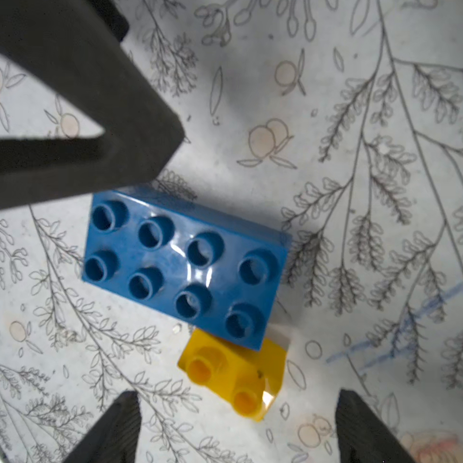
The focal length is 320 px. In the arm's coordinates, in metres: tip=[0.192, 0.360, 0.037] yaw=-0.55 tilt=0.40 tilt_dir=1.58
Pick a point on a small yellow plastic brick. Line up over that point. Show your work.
Small yellow plastic brick: pixel (219, 360)
Where the gripper would land: (240, 403)
Error right in the picture ≈ -0.008 m
Error up in the picture ≈ 0.010 m
Picture right, in the arm's axes = (cos(yaw), sin(yaw)) = (cos(-0.55), sin(-0.55)) = (0.853, -0.523)
Picture up, in the arm's axes = (-sin(yaw), cos(yaw)) = (0.523, 0.853)
Move = error right × picture right + error up × picture up = -0.008 × (0.853, -0.523) + 0.010 × (0.523, 0.853) = (-0.002, 0.013) m
Goal = tip + move = (0.192, 0.360) + (-0.002, 0.013) = (0.190, 0.373) m
Length of the move = √((-0.002)² + 0.013²) = 0.013 m
Lined up before moving (within 0.02 m)? 0.013 < 0.02, so yes
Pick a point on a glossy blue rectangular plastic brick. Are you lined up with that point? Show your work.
Glossy blue rectangular plastic brick: pixel (186, 267)
Where the gripper would land: (240, 403)
Error right in the picture ≈ -0.019 m
Error up in the picture ≈ 0.038 m
Picture right, in the arm's axes = (cos(yaw), sin(yaw)) = (cos(-0.55), sin(-0.55)) = (0.853, -0.523)
Picture up, in the arm's axes = (-sin(yaw), cos(yaw)) = (0.523, 0.853)
Move = error right × picture right + error up × picture up = -0.019 × (0.853, -0.523) + 0.038 × (0.523, 0.853) = (0.004, 0.042) m
Goal = tip + move = (0.192, 0.360) + (0.004, 0.042) = (0.196, 0.402) m
Length of the move = √(0.004² + 0.042²) = 0.042 m
Lined up (within 0.02 m)? 0.042 ≥ 0.02, so no
